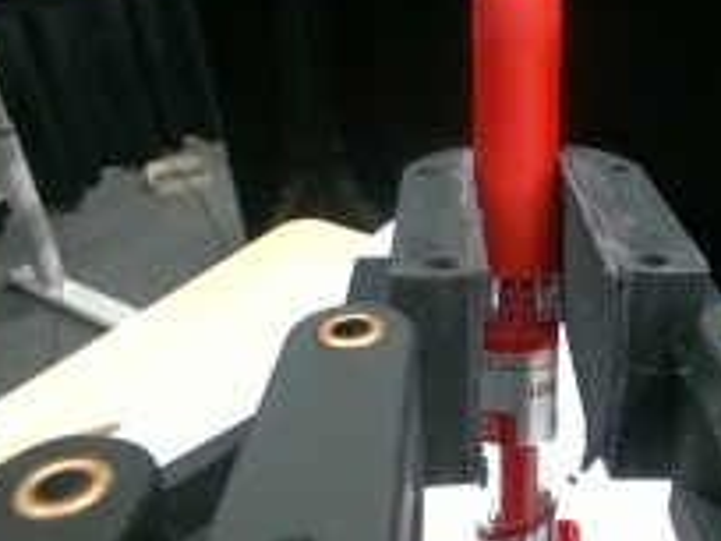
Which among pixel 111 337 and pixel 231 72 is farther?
pixel 231 72

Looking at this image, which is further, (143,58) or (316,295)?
(143,58)

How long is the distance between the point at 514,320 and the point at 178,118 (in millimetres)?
2283

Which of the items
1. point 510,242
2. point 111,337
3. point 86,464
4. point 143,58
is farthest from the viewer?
point 143,58

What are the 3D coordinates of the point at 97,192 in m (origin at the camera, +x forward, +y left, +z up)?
(2.239, 0.712, 0.215)

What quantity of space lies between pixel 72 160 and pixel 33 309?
480 mm

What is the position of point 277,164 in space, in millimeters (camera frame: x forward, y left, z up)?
(1400, 142, 188)

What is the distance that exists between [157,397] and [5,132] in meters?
1.345

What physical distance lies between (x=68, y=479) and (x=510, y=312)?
2.48 inches

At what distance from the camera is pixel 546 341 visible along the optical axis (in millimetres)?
110

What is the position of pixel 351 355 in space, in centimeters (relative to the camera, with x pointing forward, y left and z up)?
(7.5, 0.1, -0.8)

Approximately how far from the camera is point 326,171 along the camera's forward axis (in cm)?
132.1

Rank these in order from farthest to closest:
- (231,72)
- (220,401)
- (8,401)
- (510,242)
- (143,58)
1. (143,58)
2. (231,72)
3. (8,401)
4. (220,401)
5. (510,242)

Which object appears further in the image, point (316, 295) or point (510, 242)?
point (316, 295)

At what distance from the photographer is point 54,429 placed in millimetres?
422

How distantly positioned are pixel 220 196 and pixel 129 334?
1.715 metres

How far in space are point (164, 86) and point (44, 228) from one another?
0.668 meters

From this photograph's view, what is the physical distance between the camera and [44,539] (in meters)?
0.060

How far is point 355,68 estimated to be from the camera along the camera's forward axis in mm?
1228

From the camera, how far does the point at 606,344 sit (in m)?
0.085

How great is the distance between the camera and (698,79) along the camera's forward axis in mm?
843

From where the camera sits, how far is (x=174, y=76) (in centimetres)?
223.4

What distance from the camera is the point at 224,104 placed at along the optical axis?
139.0 centimetres
